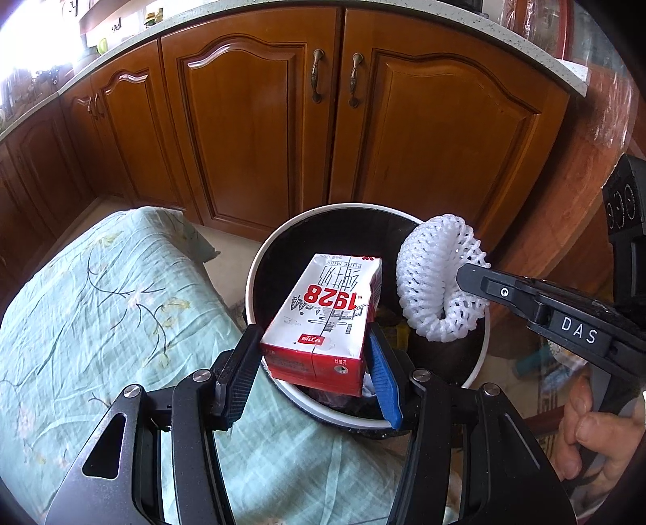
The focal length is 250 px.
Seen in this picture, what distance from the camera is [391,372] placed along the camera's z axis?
0.080 m

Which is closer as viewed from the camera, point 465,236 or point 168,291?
point 465,236

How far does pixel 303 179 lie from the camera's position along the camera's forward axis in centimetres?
58.0

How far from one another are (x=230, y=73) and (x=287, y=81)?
13.9 centimetres

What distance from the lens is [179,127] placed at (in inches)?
21.93

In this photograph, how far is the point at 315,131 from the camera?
47.2 cm

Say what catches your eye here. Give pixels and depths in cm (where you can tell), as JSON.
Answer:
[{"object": "green flowered cloth", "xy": [101, 323], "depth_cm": 17.9}, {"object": "round bin", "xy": [479, 365], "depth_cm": 14.3}, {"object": "net", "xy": [438, 282]}]

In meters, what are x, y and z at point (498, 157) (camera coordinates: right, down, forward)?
(0.378, -0.218, 0.359)

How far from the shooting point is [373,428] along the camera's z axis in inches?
4.91

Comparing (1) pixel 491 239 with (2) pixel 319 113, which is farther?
(1) pixel 491 239

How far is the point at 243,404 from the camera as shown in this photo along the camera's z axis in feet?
0.266

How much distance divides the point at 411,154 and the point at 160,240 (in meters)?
0.469

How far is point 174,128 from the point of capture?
1.846 ft

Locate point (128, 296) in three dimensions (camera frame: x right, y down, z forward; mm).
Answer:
(-183, 31, 200)

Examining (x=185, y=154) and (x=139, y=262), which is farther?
(x=185, y=154)

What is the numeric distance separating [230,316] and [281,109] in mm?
450

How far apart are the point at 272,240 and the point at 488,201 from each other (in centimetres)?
50.6

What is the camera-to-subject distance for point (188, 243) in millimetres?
338
